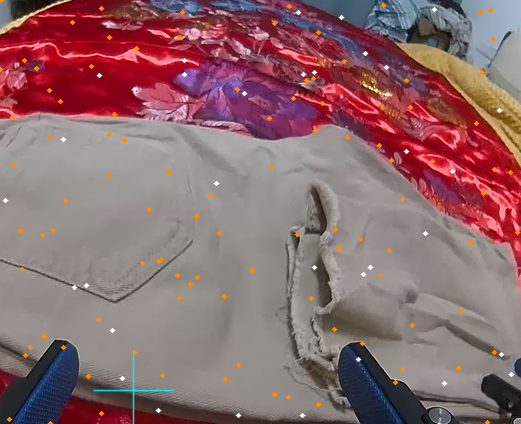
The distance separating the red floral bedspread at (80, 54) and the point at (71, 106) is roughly 15.9 cm.
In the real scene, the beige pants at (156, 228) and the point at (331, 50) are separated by 74.1 cm, point to point.
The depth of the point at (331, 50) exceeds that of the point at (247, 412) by 63.0 cm.
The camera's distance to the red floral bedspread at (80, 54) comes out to 37.8 cm.
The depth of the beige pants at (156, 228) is 17.3 cm.
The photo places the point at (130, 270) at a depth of 14.7 cm.
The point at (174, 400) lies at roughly 11.0 cm from the camera.
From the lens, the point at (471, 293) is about 24.7 cm away.
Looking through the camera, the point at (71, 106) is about 28.4 cm away.
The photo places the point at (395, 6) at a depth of 180.9 cm.
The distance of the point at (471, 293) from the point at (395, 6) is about 226.2 cm.
